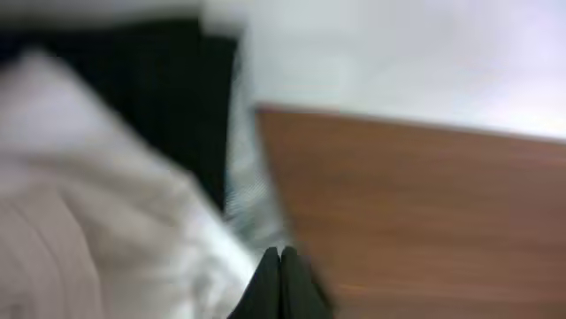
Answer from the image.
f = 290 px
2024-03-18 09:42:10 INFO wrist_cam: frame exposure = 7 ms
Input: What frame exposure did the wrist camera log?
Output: The logged frame exposure was 7 ms.
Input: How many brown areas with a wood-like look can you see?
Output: There is one brown, wood-like area, on the right.
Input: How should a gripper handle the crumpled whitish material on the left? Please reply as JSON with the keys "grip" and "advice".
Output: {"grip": "gentle pinch", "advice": "It looks soft, so pinch a fold and lift slowly to avoid snagging or dragging anything beside it."}
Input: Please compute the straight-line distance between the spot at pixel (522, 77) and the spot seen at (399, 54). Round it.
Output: around 0.11m
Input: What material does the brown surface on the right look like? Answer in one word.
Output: Wood
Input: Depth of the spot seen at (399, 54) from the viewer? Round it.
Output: around 0.22m
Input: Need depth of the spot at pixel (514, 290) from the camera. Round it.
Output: around 0.22m
